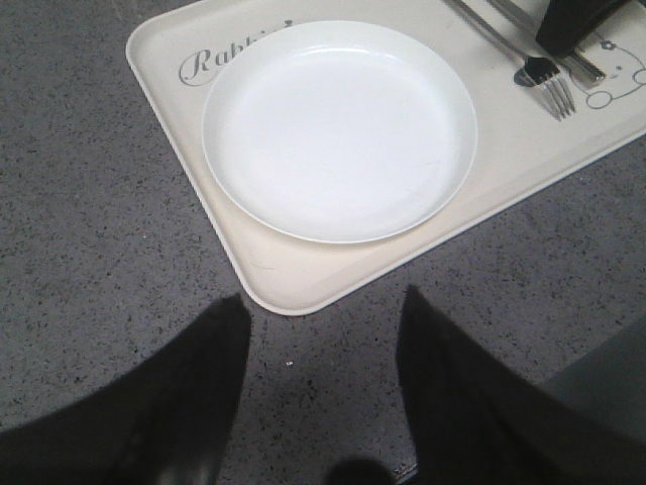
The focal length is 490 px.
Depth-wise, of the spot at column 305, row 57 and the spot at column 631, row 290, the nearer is the spot at column 631, row 290.
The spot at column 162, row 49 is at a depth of 15 in.
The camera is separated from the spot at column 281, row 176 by 13 in.
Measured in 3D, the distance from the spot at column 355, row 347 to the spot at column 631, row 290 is 7 in.
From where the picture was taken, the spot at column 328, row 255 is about 12 in away.
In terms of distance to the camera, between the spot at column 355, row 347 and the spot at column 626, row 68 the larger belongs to the spot at column 626, row 68.
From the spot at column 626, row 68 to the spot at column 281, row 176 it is 11 in.
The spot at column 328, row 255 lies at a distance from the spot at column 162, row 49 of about 9 in.
